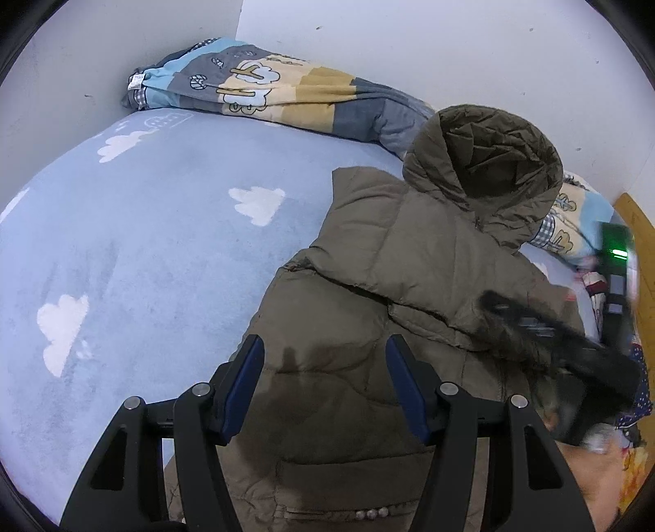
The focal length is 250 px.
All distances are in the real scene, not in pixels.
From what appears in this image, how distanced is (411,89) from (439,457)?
1013mm

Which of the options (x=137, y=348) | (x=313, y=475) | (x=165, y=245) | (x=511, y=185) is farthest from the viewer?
(x=511, y=185)

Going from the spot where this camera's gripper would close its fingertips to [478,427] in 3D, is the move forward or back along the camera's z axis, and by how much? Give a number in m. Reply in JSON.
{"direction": "back", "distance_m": 0.071}

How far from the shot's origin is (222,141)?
0.394m

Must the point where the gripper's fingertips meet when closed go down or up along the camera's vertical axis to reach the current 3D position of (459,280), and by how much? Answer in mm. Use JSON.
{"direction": "up", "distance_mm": 30}

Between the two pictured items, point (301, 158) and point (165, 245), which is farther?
point (301, 158)

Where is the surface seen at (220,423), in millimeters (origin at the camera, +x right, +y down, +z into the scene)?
(-32, 45, 61)

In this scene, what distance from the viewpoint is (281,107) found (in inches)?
17.62

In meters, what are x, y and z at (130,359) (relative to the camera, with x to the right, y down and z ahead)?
(-0.171, 0.074, 0.162)

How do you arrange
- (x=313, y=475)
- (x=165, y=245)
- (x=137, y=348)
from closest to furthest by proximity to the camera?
(x=313, y=475) → (x=137, y=348) → (x=165, y=245)

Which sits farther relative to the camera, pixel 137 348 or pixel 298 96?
pixel 298 96

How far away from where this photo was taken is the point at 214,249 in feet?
0.822

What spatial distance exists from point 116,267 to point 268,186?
0.230m

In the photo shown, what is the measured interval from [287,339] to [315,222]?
17.4cm

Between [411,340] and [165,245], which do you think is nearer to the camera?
[411,340]

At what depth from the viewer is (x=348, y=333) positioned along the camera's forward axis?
0.643ft

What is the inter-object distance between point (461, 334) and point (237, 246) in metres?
0.243

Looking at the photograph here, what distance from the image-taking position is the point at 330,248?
214mm

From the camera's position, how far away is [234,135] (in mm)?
415

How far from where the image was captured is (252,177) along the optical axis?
342mm

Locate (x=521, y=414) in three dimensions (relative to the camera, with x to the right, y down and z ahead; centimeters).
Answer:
(6.3, 4.5, 5.3)

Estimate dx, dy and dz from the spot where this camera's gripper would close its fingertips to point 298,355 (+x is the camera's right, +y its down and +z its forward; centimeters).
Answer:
(-2.0, 2.4, 4.6)

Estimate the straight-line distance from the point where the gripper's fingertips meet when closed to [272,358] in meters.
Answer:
0.061

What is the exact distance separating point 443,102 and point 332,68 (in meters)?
0.431

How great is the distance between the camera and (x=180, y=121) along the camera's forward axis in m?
0.425

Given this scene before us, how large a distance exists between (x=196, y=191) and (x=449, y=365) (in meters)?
0.364

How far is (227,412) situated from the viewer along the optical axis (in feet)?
0.214
